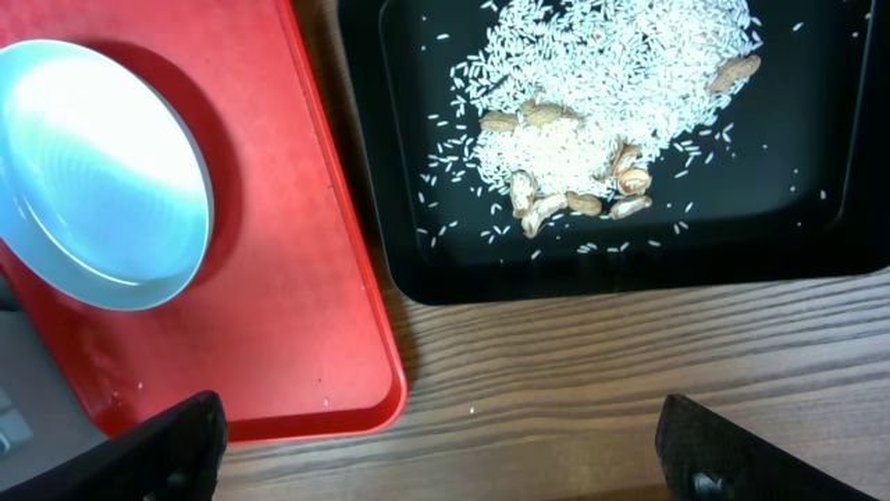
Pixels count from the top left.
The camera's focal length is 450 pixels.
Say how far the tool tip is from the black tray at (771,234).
approximately 25.9 centimetres
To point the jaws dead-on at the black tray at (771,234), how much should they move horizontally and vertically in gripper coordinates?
19.2 centimetres to the right, 3.0 centimetres down
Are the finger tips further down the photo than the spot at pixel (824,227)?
yes
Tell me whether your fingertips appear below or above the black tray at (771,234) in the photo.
below
